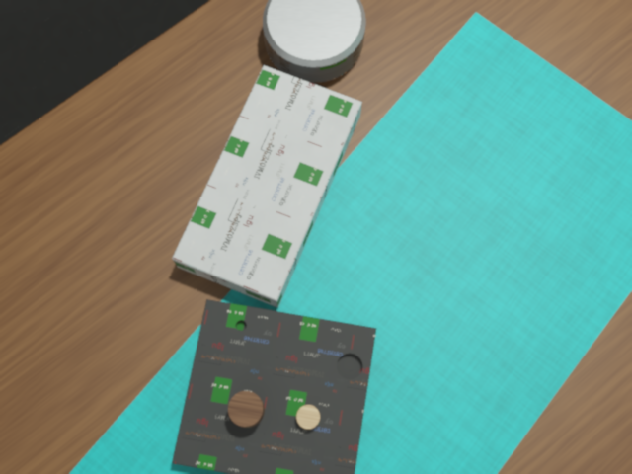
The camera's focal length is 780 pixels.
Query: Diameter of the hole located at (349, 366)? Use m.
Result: 0.019
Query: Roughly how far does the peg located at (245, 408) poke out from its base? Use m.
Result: 0.019
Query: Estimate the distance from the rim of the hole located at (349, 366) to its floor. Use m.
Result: 0.006
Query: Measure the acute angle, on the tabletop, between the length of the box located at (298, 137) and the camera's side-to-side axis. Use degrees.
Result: 68
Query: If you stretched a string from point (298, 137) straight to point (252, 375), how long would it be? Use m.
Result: 0.187
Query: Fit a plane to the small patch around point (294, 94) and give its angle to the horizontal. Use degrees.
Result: 0
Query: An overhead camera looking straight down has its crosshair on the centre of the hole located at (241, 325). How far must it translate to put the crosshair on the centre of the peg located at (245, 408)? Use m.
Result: 0.063
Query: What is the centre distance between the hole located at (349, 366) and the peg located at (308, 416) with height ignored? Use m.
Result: 0.048
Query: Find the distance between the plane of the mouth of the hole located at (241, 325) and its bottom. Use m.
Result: 0.006
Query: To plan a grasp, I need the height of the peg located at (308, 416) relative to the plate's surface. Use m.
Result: 0.008
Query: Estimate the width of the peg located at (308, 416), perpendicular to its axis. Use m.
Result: 0.017
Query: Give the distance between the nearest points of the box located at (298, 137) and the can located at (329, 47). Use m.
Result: 0.010
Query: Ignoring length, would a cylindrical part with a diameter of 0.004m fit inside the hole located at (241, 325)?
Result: yes
